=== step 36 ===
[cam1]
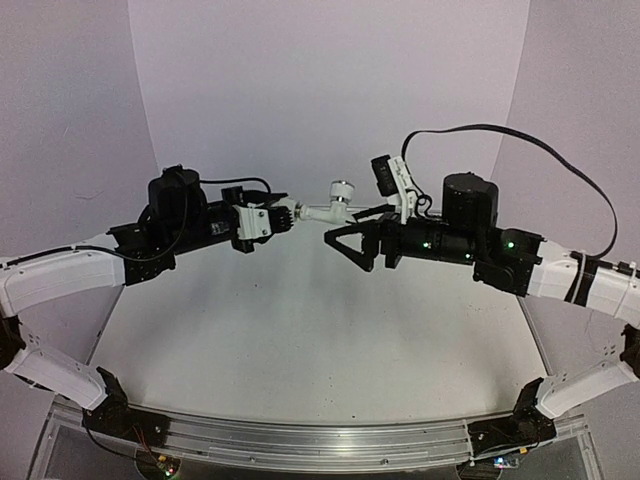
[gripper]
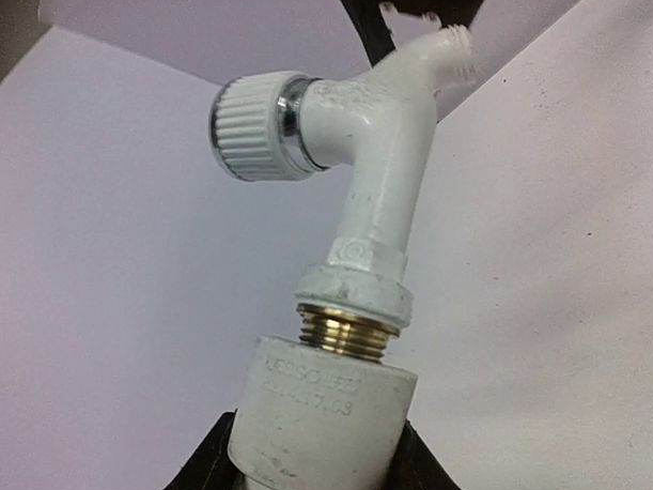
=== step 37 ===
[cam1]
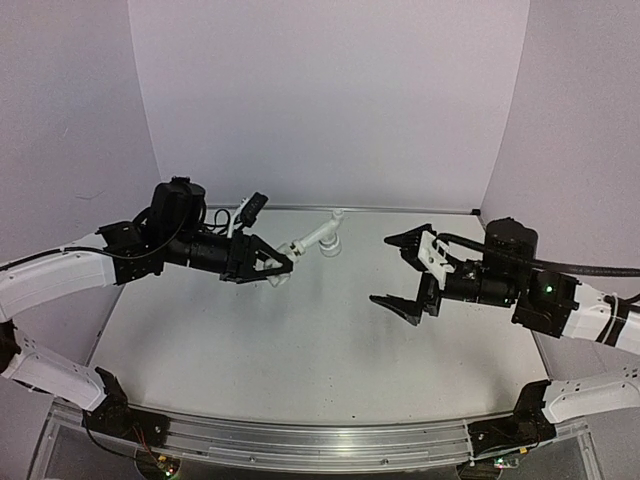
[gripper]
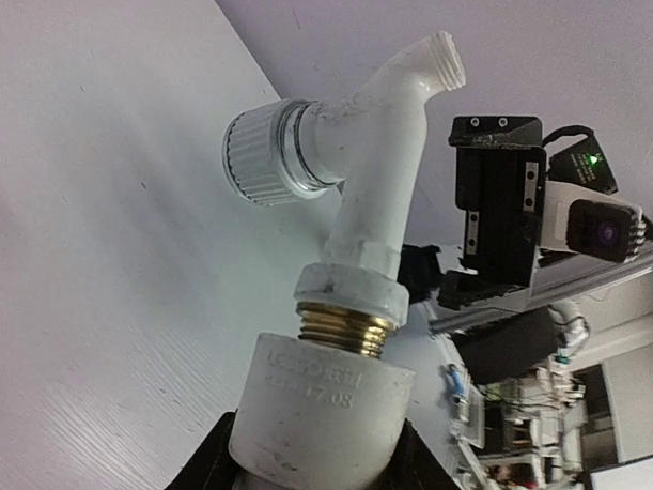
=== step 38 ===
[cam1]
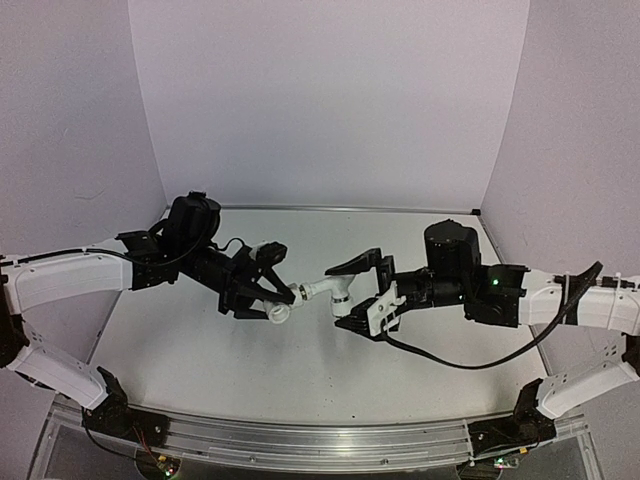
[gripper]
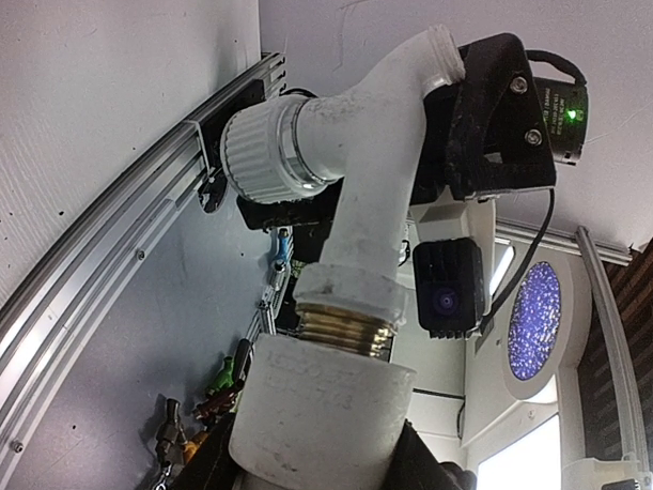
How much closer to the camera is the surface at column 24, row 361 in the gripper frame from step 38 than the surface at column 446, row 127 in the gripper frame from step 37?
40.6 centimetres.
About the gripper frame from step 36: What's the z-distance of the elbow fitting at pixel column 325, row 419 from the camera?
About 5.9 centimetres.
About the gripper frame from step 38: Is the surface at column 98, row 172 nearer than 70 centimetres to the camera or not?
Yes.
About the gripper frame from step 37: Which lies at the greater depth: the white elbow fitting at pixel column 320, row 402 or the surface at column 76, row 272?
The surface at column 76, row 272.
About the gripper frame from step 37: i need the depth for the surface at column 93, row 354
About 27.0 centimetres.
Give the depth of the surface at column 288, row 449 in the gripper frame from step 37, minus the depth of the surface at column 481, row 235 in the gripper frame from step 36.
-44.4 centimetres.
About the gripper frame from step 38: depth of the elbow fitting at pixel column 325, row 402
About 6.6 centimetres.
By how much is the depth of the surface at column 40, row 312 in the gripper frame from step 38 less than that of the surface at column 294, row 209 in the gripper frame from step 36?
50.2 centimetres.
